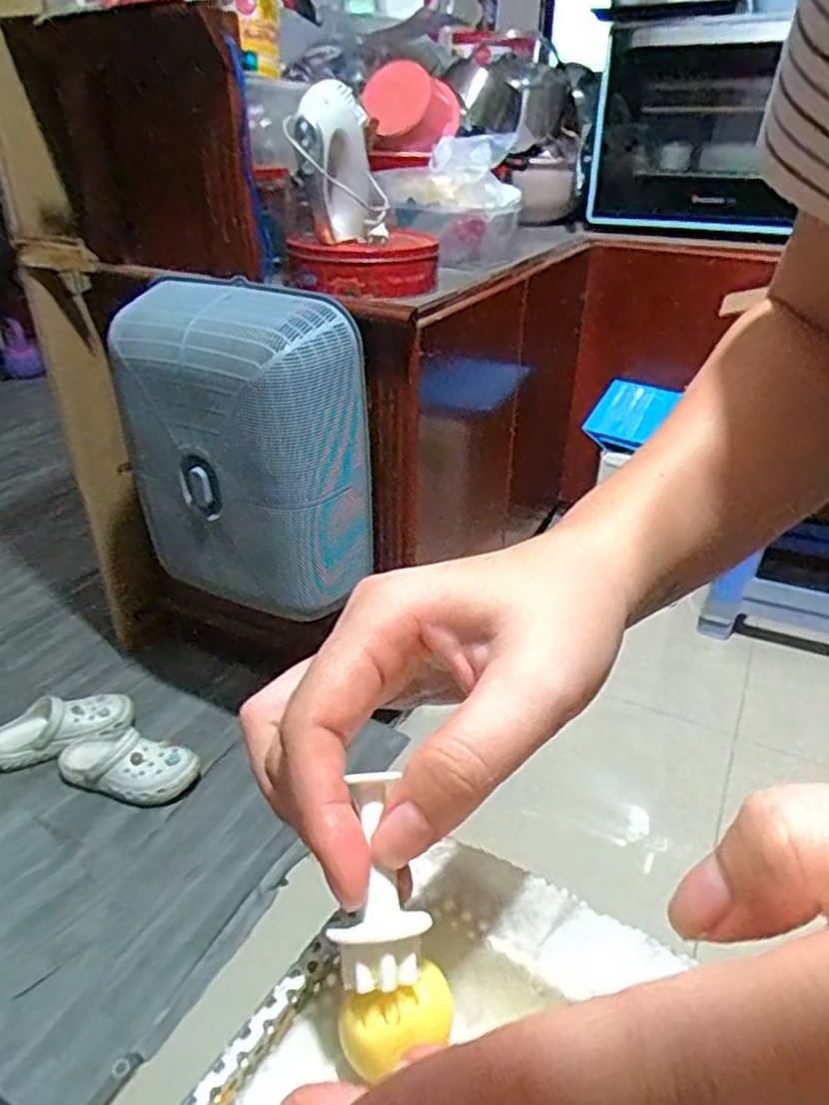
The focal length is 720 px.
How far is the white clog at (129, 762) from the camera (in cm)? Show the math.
Edge pixels: (68, 745), (194, 785)
Physical span ≈ 23.4 cm
Span in the image = √((194 - 68)² + (785 - 745)²) = 132 px
Distance from the camera = focal length × physical span / span in the image = 720 × 23.4 / 132 = 127.6 cm
